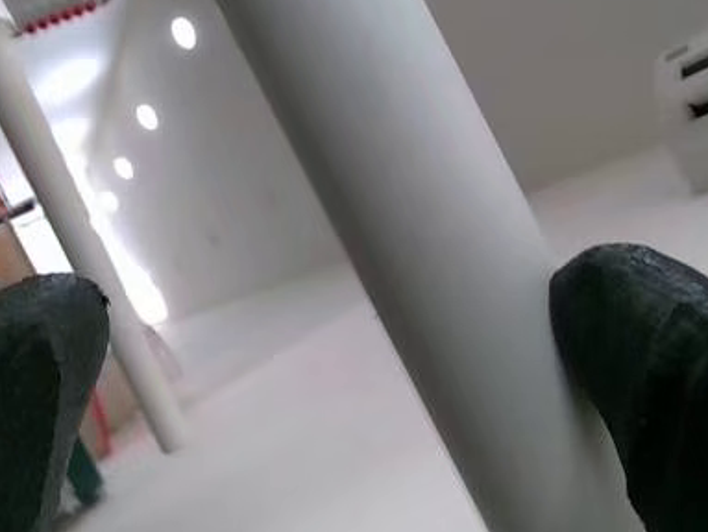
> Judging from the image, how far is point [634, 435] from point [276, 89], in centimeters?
6 cm
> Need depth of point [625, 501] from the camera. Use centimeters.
10 cm
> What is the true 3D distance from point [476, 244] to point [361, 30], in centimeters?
3 cm
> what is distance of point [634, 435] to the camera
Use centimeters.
8 cm
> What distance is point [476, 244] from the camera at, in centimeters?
9 cm
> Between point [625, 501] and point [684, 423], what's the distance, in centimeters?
2 cm
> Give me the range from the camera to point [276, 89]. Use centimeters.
9 cm
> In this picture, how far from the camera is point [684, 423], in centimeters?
8 cm
